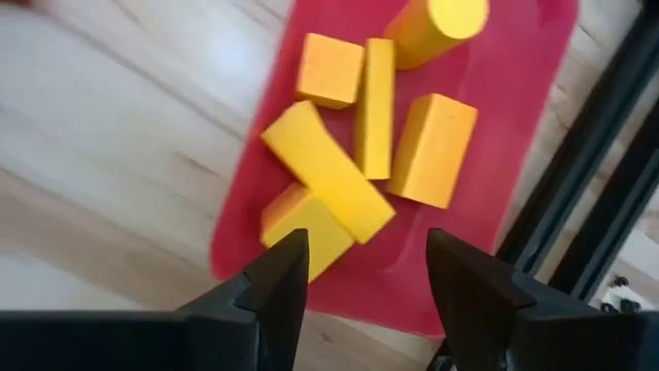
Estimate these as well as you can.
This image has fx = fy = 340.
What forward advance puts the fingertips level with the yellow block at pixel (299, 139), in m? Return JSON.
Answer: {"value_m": 0.059}
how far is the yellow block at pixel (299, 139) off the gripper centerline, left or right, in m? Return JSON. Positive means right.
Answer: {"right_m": -0.027}
